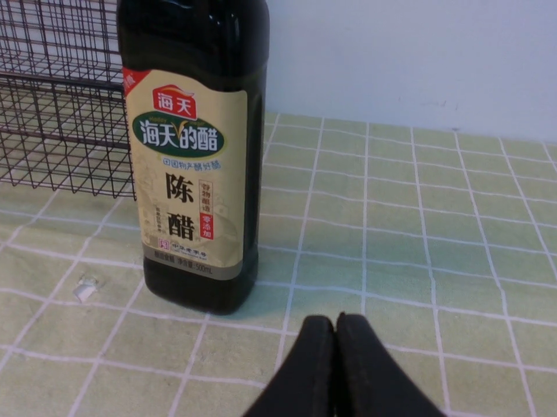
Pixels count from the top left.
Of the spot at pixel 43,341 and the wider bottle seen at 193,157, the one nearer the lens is the wider bottle seen at 193,157.
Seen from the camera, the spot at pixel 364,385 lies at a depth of 0.083 m.
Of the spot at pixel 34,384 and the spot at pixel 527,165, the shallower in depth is the spot at pixel 34,384.
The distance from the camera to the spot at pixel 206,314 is 0.342 m.
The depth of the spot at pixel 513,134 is 0.577 m.
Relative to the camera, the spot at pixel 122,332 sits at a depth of 0.325 m.
